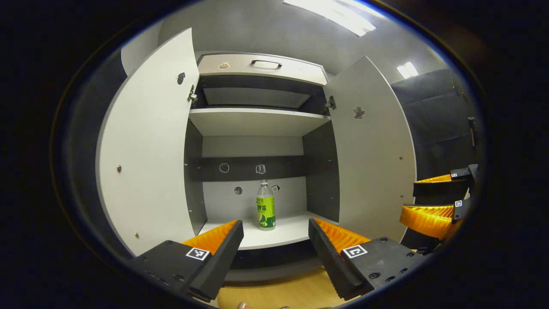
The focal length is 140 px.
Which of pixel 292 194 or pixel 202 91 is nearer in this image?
pixel 202 91

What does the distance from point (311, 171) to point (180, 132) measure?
546mm

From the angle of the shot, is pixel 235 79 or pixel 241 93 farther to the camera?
pixel 241 93

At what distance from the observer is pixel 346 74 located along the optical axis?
321mm

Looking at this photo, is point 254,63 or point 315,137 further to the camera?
point 315,137

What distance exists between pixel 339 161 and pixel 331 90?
0.287 metres

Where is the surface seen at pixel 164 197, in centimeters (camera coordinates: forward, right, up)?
(19.3, -21.4, -9.0)

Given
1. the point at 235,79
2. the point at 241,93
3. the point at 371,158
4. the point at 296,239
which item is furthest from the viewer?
the point at 241,93

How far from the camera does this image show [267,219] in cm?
43.9

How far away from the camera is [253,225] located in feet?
1.604

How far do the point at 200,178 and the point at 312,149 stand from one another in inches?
20.19

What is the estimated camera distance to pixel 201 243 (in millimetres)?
88

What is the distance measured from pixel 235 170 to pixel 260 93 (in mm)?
397

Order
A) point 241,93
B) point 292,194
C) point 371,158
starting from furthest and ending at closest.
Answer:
point 292,194, point 241,93, point 371,158

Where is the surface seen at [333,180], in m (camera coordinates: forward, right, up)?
(0.458, 0.213, -0.097)

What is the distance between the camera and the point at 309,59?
1.427m

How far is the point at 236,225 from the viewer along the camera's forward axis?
14.4 cm

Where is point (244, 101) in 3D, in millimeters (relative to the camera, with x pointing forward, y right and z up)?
(594, -140, 301)

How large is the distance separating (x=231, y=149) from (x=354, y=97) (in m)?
0.532

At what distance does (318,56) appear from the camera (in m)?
1.313

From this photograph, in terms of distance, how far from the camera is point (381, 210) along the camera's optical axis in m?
0.229

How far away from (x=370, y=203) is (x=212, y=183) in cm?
59.2

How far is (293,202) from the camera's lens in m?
0.637
